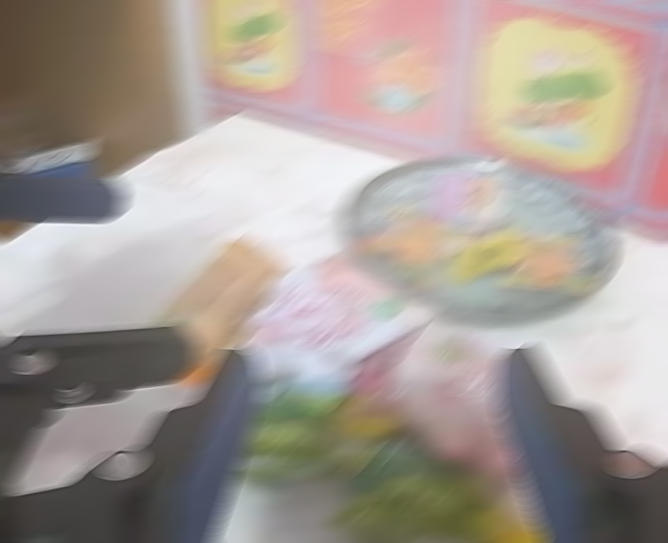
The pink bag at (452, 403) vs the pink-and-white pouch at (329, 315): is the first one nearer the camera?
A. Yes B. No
A
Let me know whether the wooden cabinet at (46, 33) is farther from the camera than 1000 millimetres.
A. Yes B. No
B
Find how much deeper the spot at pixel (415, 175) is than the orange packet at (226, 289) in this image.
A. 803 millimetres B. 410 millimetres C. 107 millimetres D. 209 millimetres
C
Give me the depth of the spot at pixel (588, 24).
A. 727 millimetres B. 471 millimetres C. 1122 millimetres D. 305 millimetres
D
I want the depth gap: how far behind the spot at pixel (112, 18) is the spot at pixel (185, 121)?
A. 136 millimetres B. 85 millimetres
B
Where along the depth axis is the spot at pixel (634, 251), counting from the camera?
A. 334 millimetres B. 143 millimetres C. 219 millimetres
A
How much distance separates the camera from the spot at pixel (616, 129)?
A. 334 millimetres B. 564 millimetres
A
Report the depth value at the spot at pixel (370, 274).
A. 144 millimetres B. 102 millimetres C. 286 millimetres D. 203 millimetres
C
